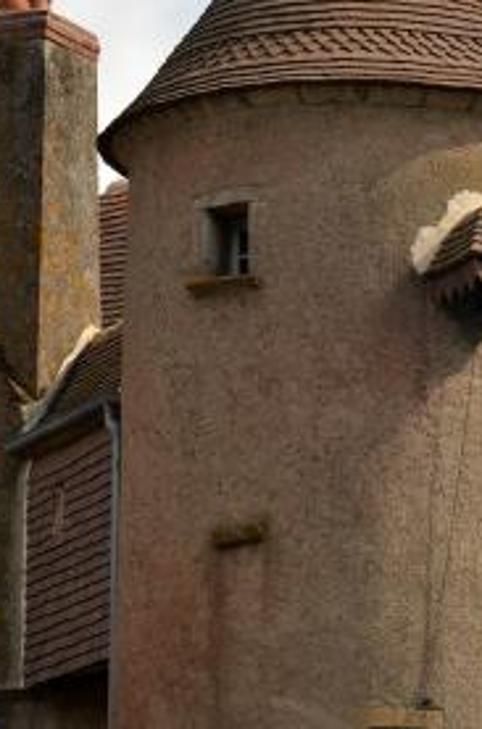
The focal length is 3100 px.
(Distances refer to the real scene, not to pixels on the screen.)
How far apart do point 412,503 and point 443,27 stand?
3.43m

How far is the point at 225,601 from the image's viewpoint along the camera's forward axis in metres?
19.9

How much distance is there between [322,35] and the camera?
2067 centimetres

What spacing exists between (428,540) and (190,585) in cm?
160

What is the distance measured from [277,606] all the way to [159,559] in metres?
1.06

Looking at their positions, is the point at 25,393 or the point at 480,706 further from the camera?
the point at 25,393

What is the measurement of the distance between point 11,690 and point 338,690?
378 cm

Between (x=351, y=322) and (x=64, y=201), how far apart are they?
15.1 ft

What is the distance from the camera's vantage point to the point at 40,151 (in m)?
23.9

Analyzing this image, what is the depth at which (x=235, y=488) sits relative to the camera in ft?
65.5

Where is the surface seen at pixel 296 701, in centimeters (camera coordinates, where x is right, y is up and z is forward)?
(35, -212, 1948)

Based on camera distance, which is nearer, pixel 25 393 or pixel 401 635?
pixel 401 635

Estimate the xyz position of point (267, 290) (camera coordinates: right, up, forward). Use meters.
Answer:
(0.17, 0.48, 20.21)

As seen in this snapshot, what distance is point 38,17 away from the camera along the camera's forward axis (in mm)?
24203

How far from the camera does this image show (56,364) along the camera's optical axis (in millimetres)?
23646

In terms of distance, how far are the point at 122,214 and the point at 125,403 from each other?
15.3ft

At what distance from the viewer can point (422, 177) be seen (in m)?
20.3

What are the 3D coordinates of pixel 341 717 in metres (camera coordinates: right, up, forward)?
(0.63, -2.21, 19.38)

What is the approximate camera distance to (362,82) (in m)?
20.3

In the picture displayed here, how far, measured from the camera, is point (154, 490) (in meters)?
20.5
